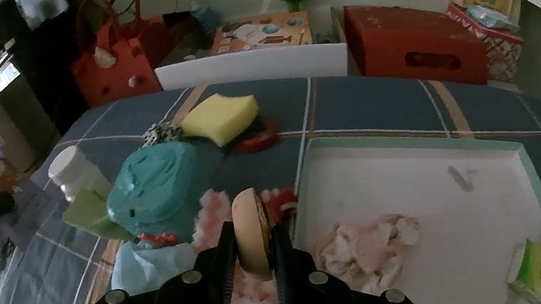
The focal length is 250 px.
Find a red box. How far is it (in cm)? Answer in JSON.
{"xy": [415, 48], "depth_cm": 39.9}
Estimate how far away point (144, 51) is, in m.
0.48
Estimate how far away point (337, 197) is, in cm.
23.6
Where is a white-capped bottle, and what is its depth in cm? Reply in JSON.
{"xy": [72, 167], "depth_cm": 23.1}
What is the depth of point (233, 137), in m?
0.30
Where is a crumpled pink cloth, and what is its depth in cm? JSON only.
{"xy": [368, 248], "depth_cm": 16.3}
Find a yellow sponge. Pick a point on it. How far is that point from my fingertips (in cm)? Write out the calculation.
Where the fingertips would meet: at (252, 232), depth ≈ 12.9 cm
Yellow sponge: at (220, 115), depth ≈ 30.9 cm
Forward = object depth - fingertip depth = 30.9 - 12.9 = 18.0 cm
Right of the fingertips ≈ -3.9 cm
Down from the fingertips ≈ -9.5 cm
Distance = sqrt(forward^2 + right^2 + down^2) = sqrt(18.0^2 + (-3.9)^2 + (-9.5)^2) = 20.7 cm
